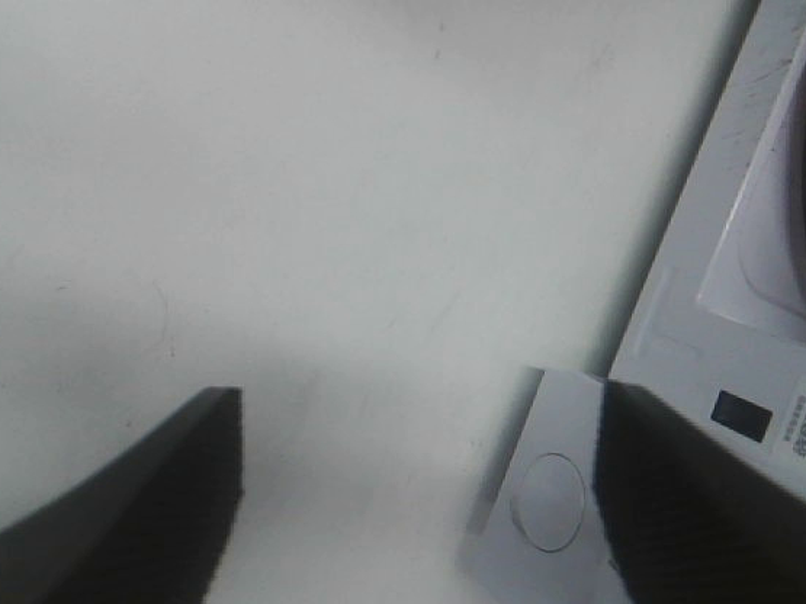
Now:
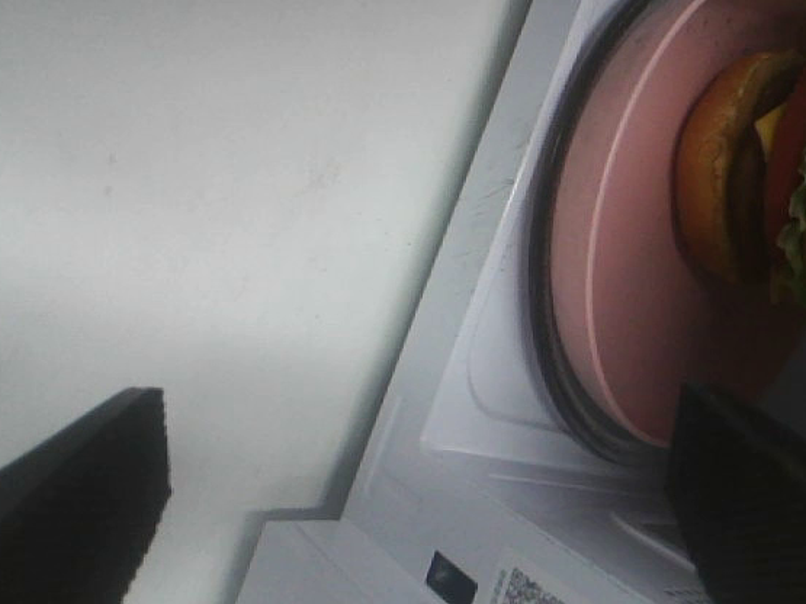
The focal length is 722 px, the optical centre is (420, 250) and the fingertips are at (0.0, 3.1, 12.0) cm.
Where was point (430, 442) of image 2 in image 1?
[705, 303]
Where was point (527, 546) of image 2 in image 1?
out of view
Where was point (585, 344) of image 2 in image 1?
out of view
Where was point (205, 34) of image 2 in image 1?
out of view
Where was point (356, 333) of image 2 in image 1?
[620, 215]
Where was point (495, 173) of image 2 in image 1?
[769, 57]
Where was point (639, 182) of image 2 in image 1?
out of view
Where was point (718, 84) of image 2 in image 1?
out of view
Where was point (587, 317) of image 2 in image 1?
out of view
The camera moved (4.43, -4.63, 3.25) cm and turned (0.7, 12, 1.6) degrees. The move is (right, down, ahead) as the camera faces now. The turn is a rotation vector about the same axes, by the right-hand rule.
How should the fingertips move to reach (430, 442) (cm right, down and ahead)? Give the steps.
Same point in image 1: (705, 303)
Lens distortion: small
Without the rotation = (705, 303) rotated by (-0.7, -12, -1.6) degrees = (543, 303)
Disparity in y = 303 − 442 = -139 px
Pixels from centre = 303 − 250 = 53 px
Depth = (focal length × move down − pixels from centre × move ahead) ÷ disparity = (722 × (-4.63) − 53 × 3.25) ÷ (-139) = (-3342.86 − 172.25) ÷ (-139) = -3515.11 ÷ (-139) = 25.3 cm
Right of the camera = (x − centre x) × depth ÷ focal length = (430 − 420) × 25.3 ÷ 722 = 0.4 cm
Down from the camera = (y − centre y) × depth ÷ focal length = (442 − 250) × 25.3 ÷ 722 = 6.7 cm
From the fingertips = (right, down, depth) − fingertips = (0.4, 6.7, 25.3) − (0.0, 3.1, 12.0) = (0.4, 3.6, 13.3) cm
Between the fingers? no
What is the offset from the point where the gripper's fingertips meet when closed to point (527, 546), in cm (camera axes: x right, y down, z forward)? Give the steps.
Same point in image 1: out of view, so can't triangulate
Depth by eye ≈ 20.1 cm
Right of the camera = (x − centre x) × depth ÷ focal length = (527 − 420) × 20.1 ÷ 722 = 3.0 cm
Down from the camera = (y − centre y) × depth ÷ focal length = (546 − 250) × 20.1 ÷ 722 = 8.2 cm
From the fingertips = (right, down, depth) − fingertips = (3.0, 8.2, 20.1) − (0.0, 3.1, 12.0) = (3.0, 5.1, 8.1) cm
Between the fingers? no
